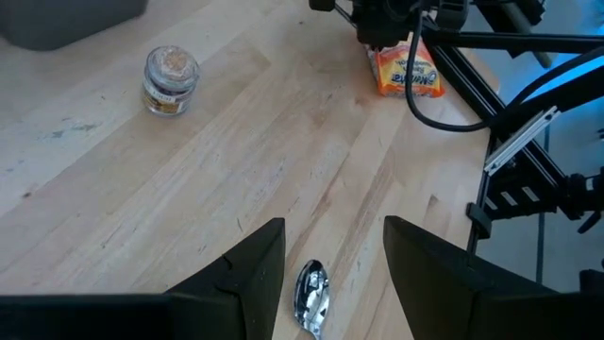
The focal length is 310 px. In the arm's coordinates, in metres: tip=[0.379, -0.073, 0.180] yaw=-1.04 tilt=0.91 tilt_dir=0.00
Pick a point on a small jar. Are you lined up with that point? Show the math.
Small jar: at (173, 67)
Where the gripper would land if lowered straight down: (195, 268)
Gap right in the image ~ -0.052 m
Gap up in the image ~ 0.141 m
Image right, in the arm's axes = (cos(yaw), sin(yaw)) = (cos(-1.04), sin(-1.04)) = (0.506, -0.862)
Image up, in the arm's axes = (-sin(yaw), cos(yaw)) = (0.862, 0.506)
Move = gap right * image right + gap up * image up = -0.052 * (0.506, -0.862) + 0.141 * (0.862, 0.506) = (0.095, 0.116) m
New position = tip + move = (0.379, -0.073) + (0.095, 0.116) = (0.474, 0.043) m
Length of the move = sqrt(0.095**2 + 0.116**2) = 0.150 m
Lined up (within 0.02 m)? 0.150 >= 0.02, so no
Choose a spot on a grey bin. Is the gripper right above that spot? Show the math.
Grey bin: at (42, 24)
Where the gripper would land if lowered straight down: (195, 268)
Gap right in the image ~ -0.138 m
Gap up in the image ~ 0.156 m
Image right, in the arm's axes = (cos(yaw), sin(yaw)) = (cos(-1.04), sin(-1.04)) = (0.506, -0.862)
Image up, in the arm's axes = (-sin(yaw), cos(yaw)) = (0.862, 0.506)
Move = gap right * image right + gap up * image up = -0.138 * (0.506, -0.862) + 0.156 * (0.862, 0.506) = (0.065, 0.198) m
New position = tip + move = (0.379, -0.073) + (0.065, 0.198) = (0.444, 0.125) m
Length of the move = sqrt(0.065**2 + 0.198**2) = 0.208 m
Lined up (within 0.02 m)? 0.208 >= 0.02, so no
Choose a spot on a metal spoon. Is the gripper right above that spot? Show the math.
Metal spoon: at (311, 293)
Where the gripper would land if lowered straight down: (195, 268)
Gap right in the image ~ 0.097 m
Gap up in the image ~ -0.017 m
Image right, in the arm's axes = (cos(yaw), sin(yaw)) = (cos(-1.04), sin(-1.04)) = (0.506, -0.862)
Image up, in the arm's axes = (-sin(yaw), cos(yaw)) = (0.862, 0.506)
Move = gap right * image right + gap up * image up = 0.097 * (0.506, -0.862) + (-0.017) * (0.862, 0.506) = (0.034, -0.092) m
New position = tip + move = (0.379, -0.073) + (0.034, -0.092) = (0.413, -0.165) m
Length of the move = sqrt(0.034**2 + (-0.092)**2) = 0.098 m
Lined up (within 0.02 m)? 0.098 >= 0.02, so no
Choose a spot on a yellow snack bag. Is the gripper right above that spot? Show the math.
Yellow snack bag: at (389, 59)
Where the gripper would land if lowered straight down: (195, 268)
Gap right in the image ~ 0.216 m
Gap up in the image ~ 0.292 m
Image right, in the arm's axes = (cos(yaw), sin(yaw)) = (cos(-1.04), sin(-1.04)) = (0.506, -0.862)
Image up, in the arm's axes = (-sin(yaw), cos(yaw)) = (0.862, 0.506)
Move = gap right * image right + gap up * image up = 0.216 * (0.506, -0.862) + 0.292 * (0.862, 0.506) = (0.361, -0.038) m
New position = tip + move = (0.379, -0.073) + (0.361, -0.038) = (0.740, -0.111) m
Length of the move = sqrt(0.361**2 + (-0.038)**2) = 0.363 m
Lined up (within 0.02 m)? 0.363 >= 0.02, so no
